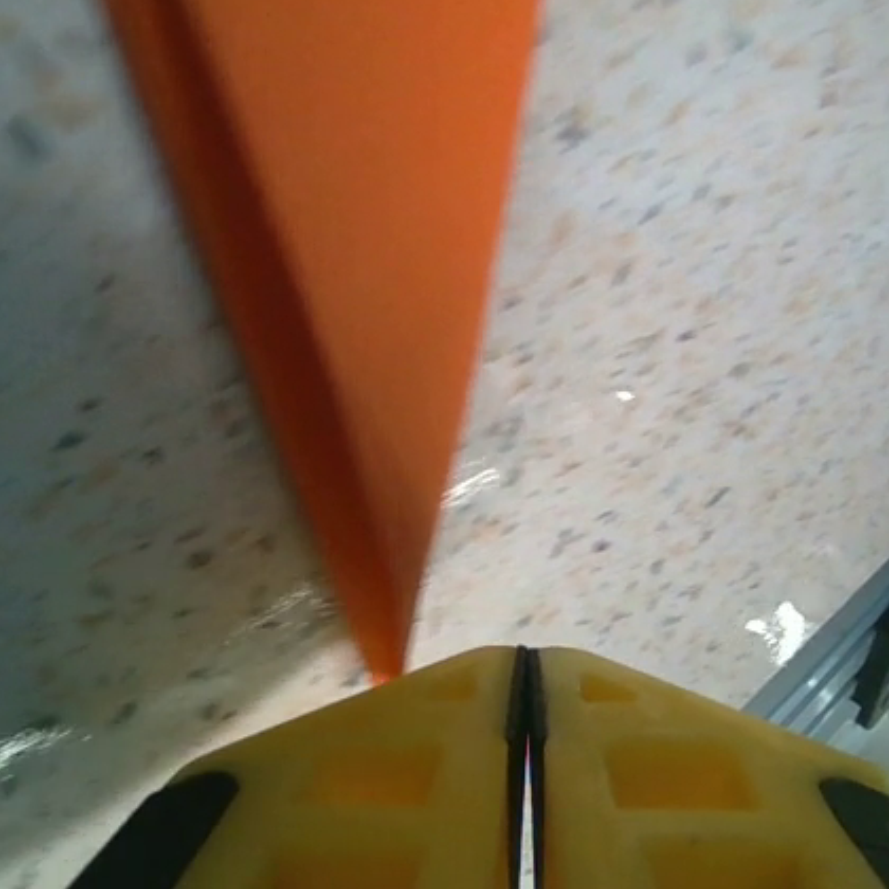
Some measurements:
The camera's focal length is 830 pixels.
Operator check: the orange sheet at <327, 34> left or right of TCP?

Left.

